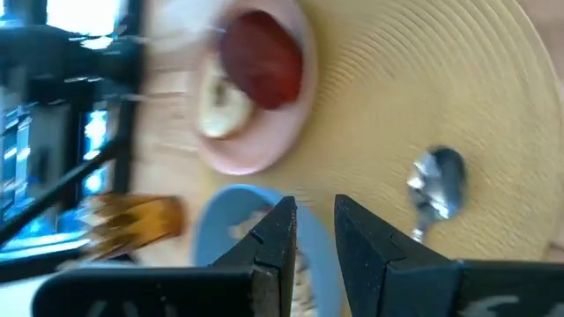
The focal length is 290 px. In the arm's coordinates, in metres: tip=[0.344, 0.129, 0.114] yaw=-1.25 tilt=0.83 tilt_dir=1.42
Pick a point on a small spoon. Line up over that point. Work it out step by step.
Small spoon: pixel (437, 180)
Where the gripper would land: (425, 185)
Gap right in the image ≈ 0.008 m
Gap up in the image ≈ 0.004 m
Image right, in the arm's axes = (cos(yaw), sin(yaw)) = (cos(-1.25), sin(-1.25)) = (0.315, -0.949)
Image up, in the arm's axes = (-sin(yaw), cos(yaw)) = (0.949, 0.315)
Move = gap right · image right + gap up · image up = 0.008 · (0.315, -0.949) + 0.004 · (0.949, 0.315) = (0.006, -0.006) m
Goal = tip + move = (0.344, 0.129) + (0.006, -0.006) = (0.350, 0.123) m
Distance to move = √(0.006² + (-0.006)²) = 0.008 m
Lined up to begin with (within 0.02 m)? 0.008 < 0.02, so yes
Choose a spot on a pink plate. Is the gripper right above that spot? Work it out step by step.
Pink plate: pixel (240, 155)
Where the gripper would land: (425, 185)
Gap right in the image ≈ -0.195 m
Gap up in the image ≈ 0.019 m
Image right, in the arm's axes = (cos(yaw), sin(yaw)) = (cos(-1.25), sin(-1.25)) = (0.315, -0.949)
Image up, in the arm's axes = (-sin(yaw), cos(yaw)) = (0.949, 0.315)
Move = gap right · image right + gap up · image up = -0.195 · (0.315, -0.949) + 0.019 · (0.949, 0.315) = (-0.043, 0.191) m
Goal = tip + move = (0.344, 0.129) + (-0.043, 0.191) = (0.301, 0.320) m
Distance to move = √((-0.043)² + 0.191²) = 0.196 m
Lined up (within 0.02 m)? 0.196 ≥ 0.02, so no
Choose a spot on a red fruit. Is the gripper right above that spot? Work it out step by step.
Red fruit: pixel (259, 49)
Where the gripper would land: (425, 185)
Gap right in the image ≈ -0.110 m
Gap up in the image ≈ 0.105 m
Image right, in the arm's axes = (cos(yaw), sin(yaw)) = (cos(-1.25), sin(-1.25)) = (0.315, -0.949)
Image up, in the arm's axes = (-sin(yaw), cos(yaw)) = (0.949, 0.315)
Move = gap right · image right + gap up · image up = -0.110 · (0.315, -0.949) + 0.105 · (0.949, 0.315) = (0.065, 0.137) m
Goal = tip + move = (0.344, 0.129) + (0.065, 0.137) = (0.409, 0.266) m
Distance to move = √(0.065² + 0.137²) = 0.152 m
Lined up (within 0.02 m)? 0.152 ≥ 0.02, so no
